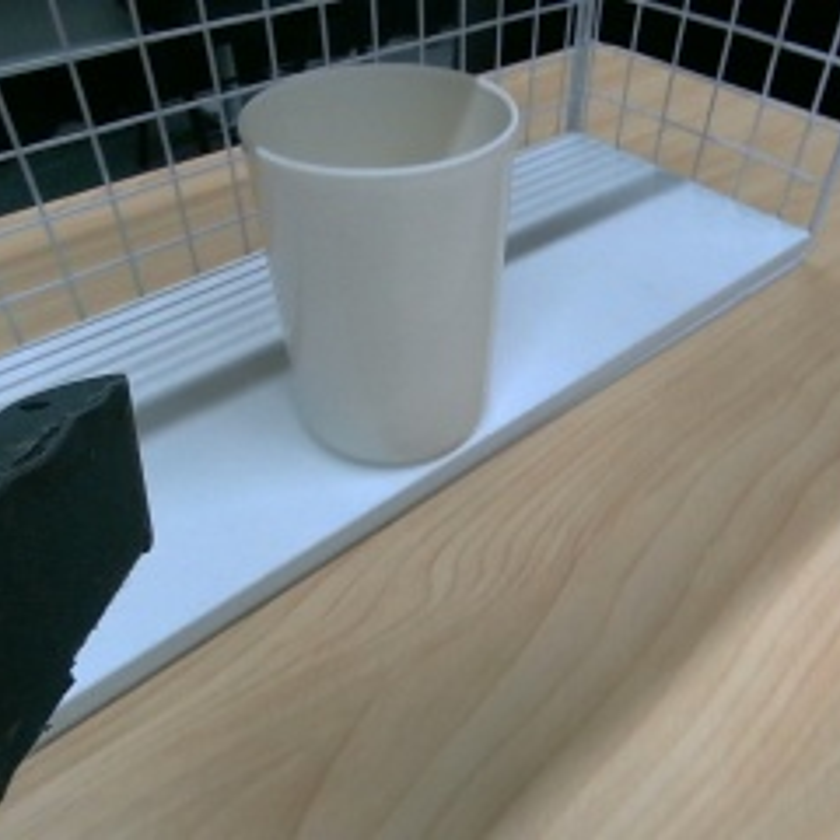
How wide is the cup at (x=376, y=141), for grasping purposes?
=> The physical width of the cup at (x=376, y=141) comes out to 2.4 inches.
